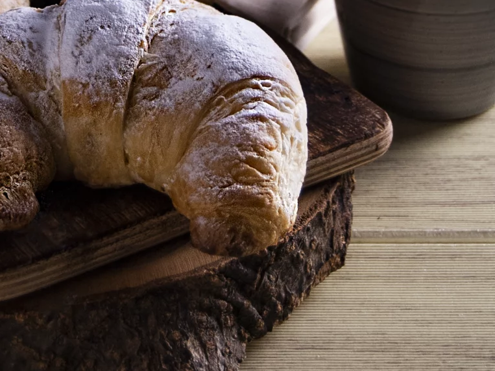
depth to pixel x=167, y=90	48.1 cm
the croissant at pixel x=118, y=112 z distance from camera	48.0 cm
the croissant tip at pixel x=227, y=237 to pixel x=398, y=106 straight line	13.7 cm
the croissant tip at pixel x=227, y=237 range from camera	46.0 cm
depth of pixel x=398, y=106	57.3 cm
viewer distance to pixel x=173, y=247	49.5 cm
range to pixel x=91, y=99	48.0 cm
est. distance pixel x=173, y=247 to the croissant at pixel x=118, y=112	4.9 cm
